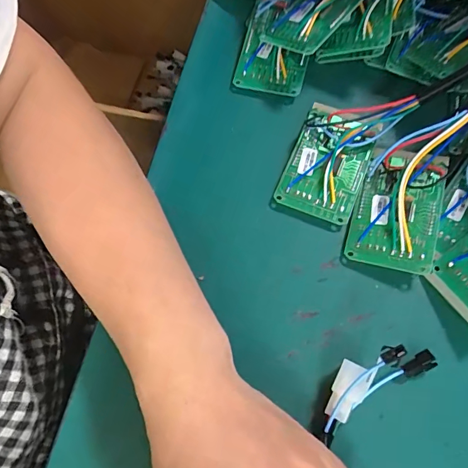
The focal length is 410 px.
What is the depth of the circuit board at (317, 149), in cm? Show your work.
Endpoints: (330, 107), (290, 209)
Physical span ~ 7.0 cm
Apparent span = sqrt((330 - 290)**2 + (209 - 107)**2) = 110 px
Distance = focal length * physical span / apparent span = 410 * 7.0 / 110 = 26.1 cm
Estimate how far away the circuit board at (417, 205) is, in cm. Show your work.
Endpoints: (407, 151), (386, 268)
Physical span ~ 7.2 cm
Apparent span = sqrt((407 - 386)**2 + (268 - 151)**2) = 119 px
Distance = focal length * physical span / apparent span = 410 * 7.2 / 119 = 24.8 cm
